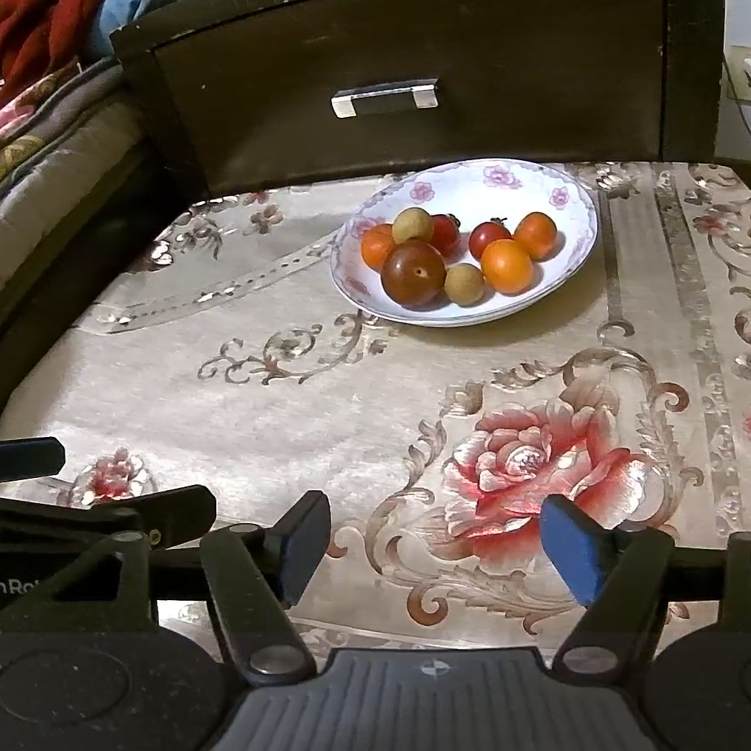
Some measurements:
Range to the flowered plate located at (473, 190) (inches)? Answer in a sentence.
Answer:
The flowered plate located at (473, 190) appears at a camera distance of 16.0 in.
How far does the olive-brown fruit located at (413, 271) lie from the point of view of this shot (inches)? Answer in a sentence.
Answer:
The depth of the olive-brown fruit located at (413, 271) is 12.6 in.
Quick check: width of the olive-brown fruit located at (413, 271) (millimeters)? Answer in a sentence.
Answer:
In reality, the olive-brown fruit located at (413, 271) is 42 mm wide.
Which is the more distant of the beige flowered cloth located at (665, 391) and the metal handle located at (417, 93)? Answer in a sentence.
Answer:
Between the beige flowered cloth located at (665, 391) and the metal handle located at (417, 93), the more distant from the lens is the metal handle.
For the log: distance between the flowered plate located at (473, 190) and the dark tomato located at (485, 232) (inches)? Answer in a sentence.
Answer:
The flowered plate located at (473, 190) and the dark tomato located at (485, 232) are 3.2 in apart.
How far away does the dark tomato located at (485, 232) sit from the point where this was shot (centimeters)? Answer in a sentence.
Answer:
The range from the camera to the dark tomato located at (485, 232) is 34.4 cm.
